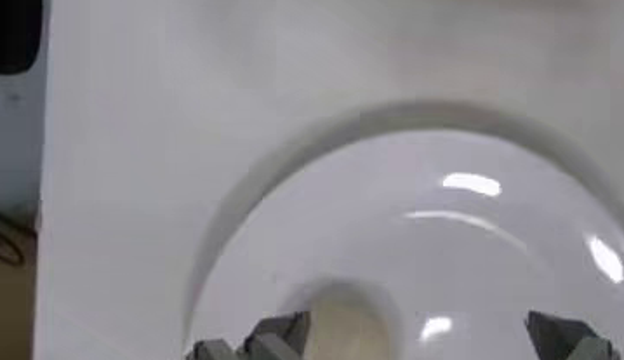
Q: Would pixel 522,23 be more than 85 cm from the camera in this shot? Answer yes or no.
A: no
